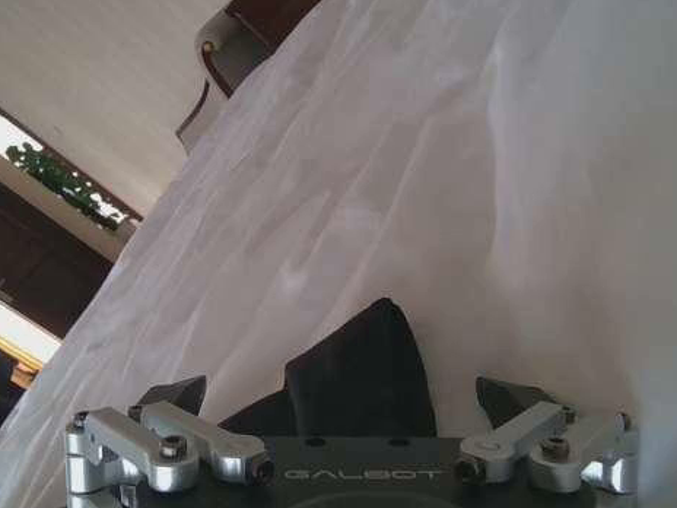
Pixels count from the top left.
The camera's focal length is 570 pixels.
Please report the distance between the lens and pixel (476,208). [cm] ~24.4 centimetres
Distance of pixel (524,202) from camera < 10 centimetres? no
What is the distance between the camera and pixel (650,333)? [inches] ~5.8 inches
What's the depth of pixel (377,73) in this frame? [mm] ~518 millimetres
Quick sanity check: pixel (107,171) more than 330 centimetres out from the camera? yes
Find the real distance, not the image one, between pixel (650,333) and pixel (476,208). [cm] ~10.7 centimetres
